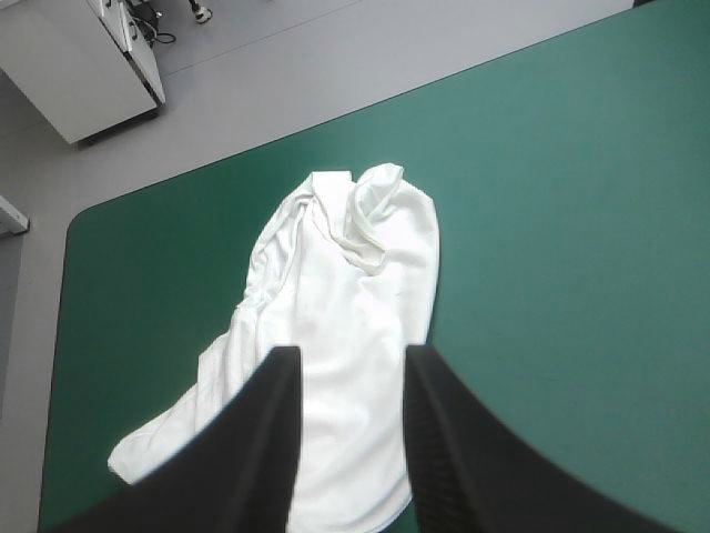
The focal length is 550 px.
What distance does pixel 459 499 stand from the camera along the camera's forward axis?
0.068 meters

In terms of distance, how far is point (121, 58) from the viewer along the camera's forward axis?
202.0cm

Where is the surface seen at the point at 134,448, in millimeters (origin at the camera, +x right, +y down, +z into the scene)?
(-194, 188, 497)

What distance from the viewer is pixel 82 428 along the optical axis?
0.548 metres

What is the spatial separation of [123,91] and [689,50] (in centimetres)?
197.2

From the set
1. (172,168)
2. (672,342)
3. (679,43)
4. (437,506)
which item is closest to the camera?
(437,506)

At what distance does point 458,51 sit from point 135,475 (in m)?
1.764

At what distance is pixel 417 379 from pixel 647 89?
0.645 meters

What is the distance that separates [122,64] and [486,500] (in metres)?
2.253

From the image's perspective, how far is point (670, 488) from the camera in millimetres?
397

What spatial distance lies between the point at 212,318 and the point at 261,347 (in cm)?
8.4

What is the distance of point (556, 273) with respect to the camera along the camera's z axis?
0.517 metres

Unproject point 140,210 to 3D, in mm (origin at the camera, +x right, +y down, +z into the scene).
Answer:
(-272, -37, 714)

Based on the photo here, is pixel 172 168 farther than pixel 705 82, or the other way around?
pixel 172 168

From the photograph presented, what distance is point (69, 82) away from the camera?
2028mm

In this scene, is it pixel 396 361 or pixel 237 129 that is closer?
pixel 396 361

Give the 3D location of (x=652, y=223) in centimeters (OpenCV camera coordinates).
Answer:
(28.6, -1.5, 52.4)

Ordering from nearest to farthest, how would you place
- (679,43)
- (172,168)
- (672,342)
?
(672,342) → (679,43) → (172,168)

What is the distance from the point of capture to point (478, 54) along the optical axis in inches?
73.76

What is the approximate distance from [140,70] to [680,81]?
1.962m

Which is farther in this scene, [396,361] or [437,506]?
[396,361]

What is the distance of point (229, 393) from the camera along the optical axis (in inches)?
19.91

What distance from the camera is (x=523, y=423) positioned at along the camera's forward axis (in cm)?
44.7
